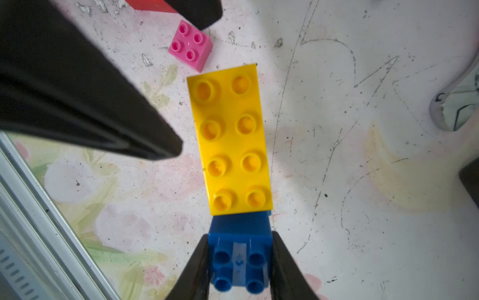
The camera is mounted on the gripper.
the yellow toy brick physical width (mm) = 30
